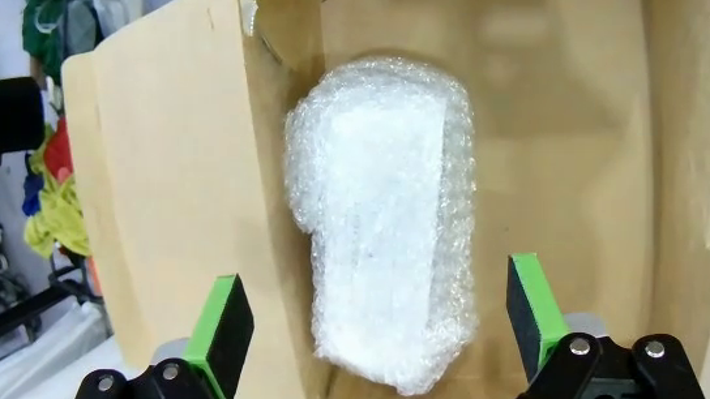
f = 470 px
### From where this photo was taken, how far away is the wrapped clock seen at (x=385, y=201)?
Looks like 18.0 cm.

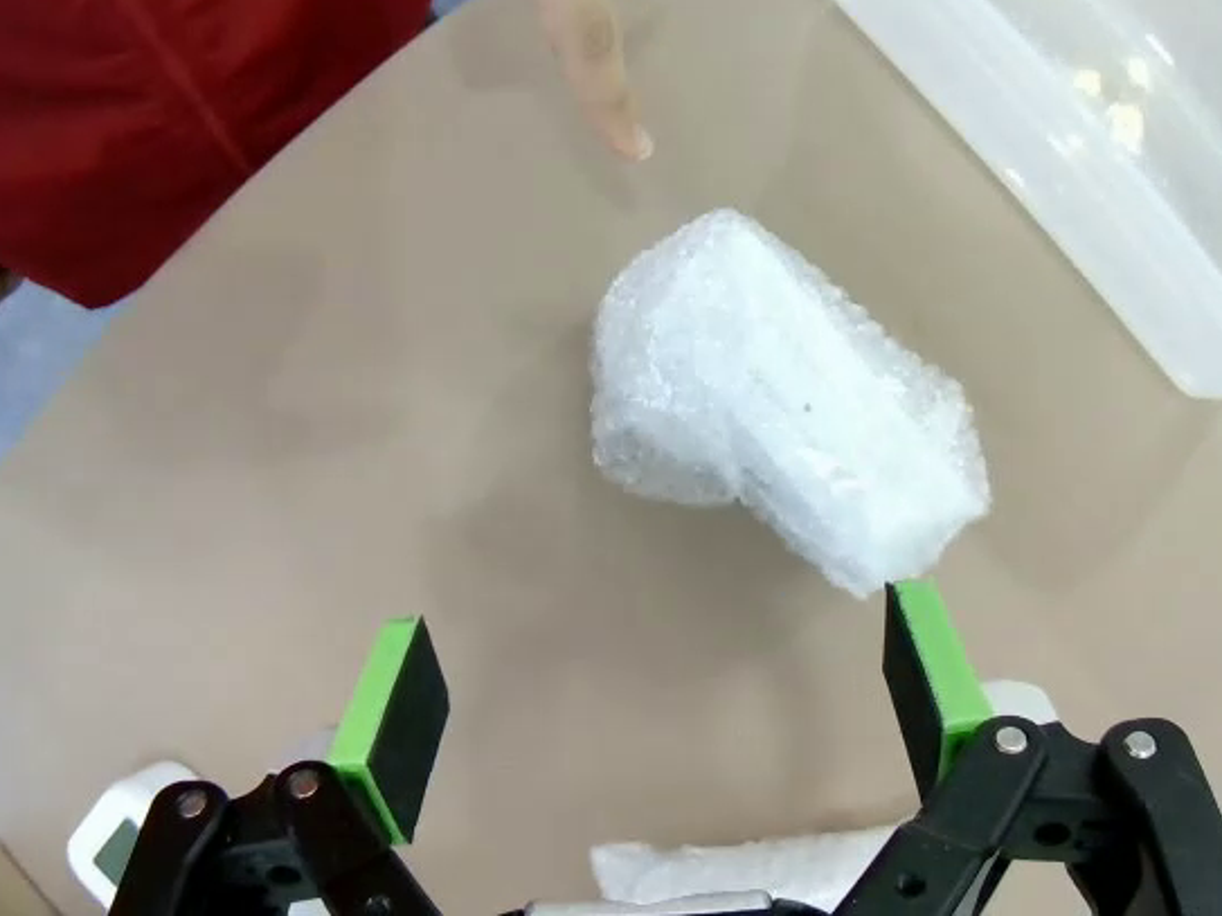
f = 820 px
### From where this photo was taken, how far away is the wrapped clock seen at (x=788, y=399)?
Looks like 26.2 cm.

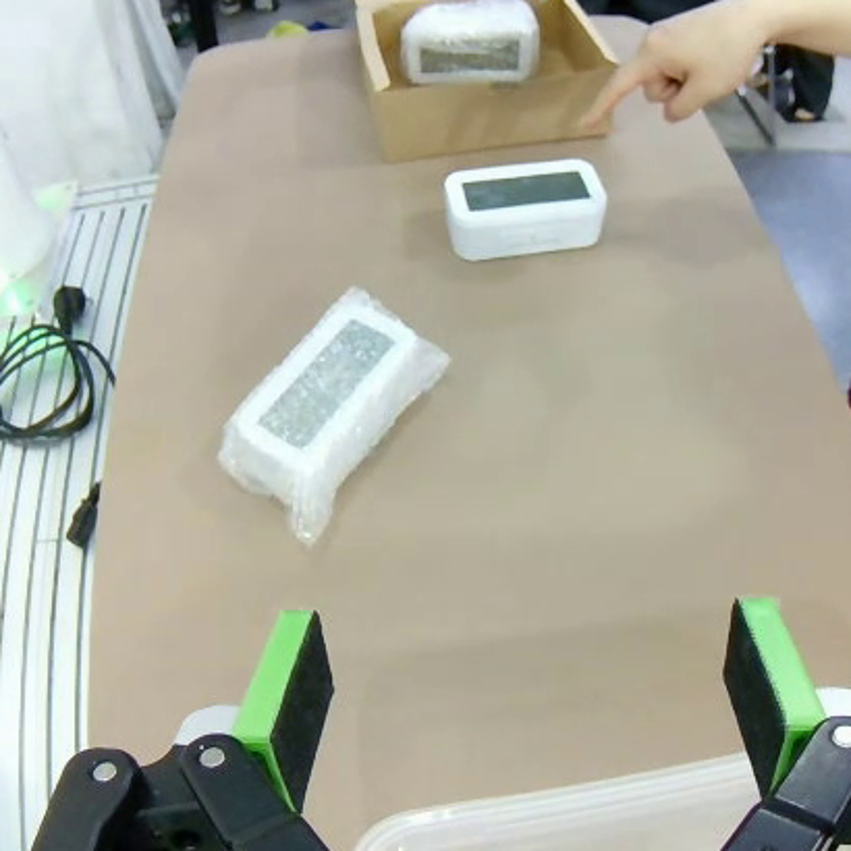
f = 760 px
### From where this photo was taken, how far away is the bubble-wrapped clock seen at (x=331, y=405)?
Looks like 49.7 cm.

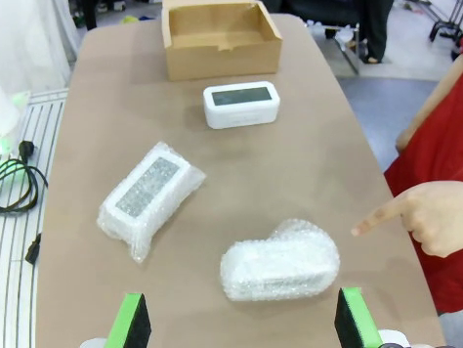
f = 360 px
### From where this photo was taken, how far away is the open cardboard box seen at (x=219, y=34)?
Looks like 82.7 cm.

